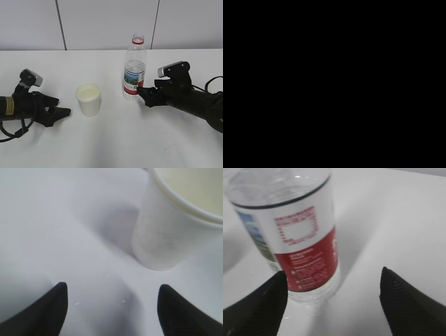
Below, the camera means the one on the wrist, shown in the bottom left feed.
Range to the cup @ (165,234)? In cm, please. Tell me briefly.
Looks like 12.1 centimetres.
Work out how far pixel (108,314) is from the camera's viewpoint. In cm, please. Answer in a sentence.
The camera is 13.1 centimetres from pixel (108,314).
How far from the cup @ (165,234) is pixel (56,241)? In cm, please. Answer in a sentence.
I get 9.6 centimetres.
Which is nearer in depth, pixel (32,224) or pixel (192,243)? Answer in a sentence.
Pixel (192,243) is closer.
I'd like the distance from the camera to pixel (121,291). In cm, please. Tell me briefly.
Approximately 14.3 centimetres.
